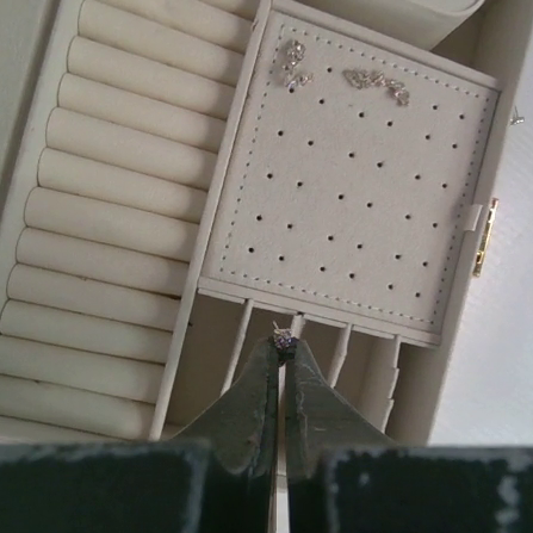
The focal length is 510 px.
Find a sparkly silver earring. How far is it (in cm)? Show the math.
Location: (298, 78)
Endpoints: (287, 42), (300, 87)
Size in the image = √((300 − 287)² + (87 − 42)²) = 47 px
True size ≈ 1.7 cm
Depth = focal length × true size / size in the image = 510 × 1.7 / 47 = 18.4 cm
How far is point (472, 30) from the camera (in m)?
0.217
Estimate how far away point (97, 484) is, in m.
0.032
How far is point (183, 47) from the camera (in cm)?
18.8
